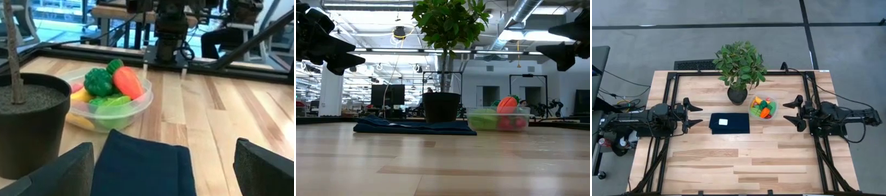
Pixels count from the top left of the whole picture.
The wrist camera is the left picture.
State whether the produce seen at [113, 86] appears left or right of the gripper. left
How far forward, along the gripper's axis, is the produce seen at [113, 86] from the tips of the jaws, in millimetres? 342
